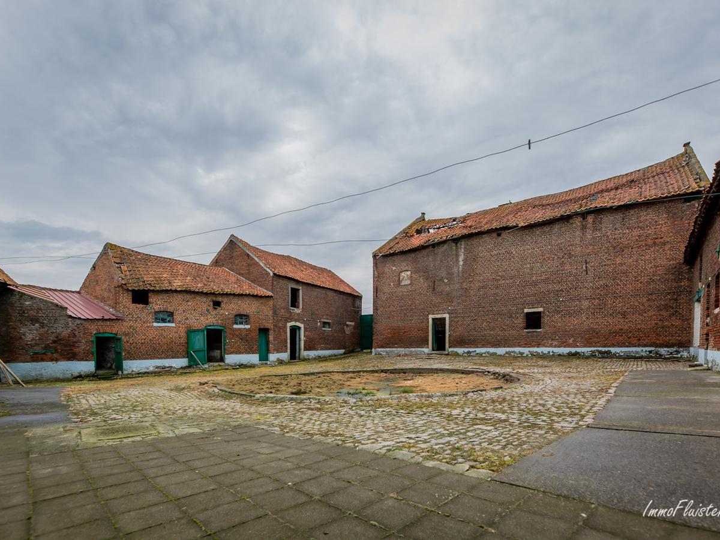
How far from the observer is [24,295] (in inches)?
620

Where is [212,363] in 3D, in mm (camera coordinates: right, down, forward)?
(-8267, 5253, 21757)

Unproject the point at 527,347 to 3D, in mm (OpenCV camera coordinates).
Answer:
(8585, 3955, 19737)

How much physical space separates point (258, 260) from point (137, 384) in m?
13.2

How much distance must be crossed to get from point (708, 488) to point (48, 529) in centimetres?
408

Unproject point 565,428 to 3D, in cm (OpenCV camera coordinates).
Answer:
(236, 182, 443)

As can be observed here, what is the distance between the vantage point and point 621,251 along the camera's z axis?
1749 cm

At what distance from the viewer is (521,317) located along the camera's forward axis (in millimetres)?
20222

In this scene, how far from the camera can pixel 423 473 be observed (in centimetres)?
311

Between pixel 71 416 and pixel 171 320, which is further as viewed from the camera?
pixel 171 320

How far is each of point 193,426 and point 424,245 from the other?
20.4 metres

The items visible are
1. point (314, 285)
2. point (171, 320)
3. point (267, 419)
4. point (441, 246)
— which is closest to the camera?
point (267, 419)

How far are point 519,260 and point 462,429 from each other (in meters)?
17.7

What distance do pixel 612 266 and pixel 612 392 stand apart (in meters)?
12.9

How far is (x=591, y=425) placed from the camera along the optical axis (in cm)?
440

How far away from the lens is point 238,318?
23.0 m

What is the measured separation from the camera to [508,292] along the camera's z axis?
68.3 feet

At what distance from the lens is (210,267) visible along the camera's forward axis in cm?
2516

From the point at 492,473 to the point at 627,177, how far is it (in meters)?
22.7

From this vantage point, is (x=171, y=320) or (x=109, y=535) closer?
(x=109, y=535)

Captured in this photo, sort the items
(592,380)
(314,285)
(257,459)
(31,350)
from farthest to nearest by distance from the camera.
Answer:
(314,285) > (31,350) > (592,380) > (257,459)

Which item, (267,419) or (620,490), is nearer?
(620,490)

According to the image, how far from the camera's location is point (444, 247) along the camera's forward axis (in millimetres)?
23897
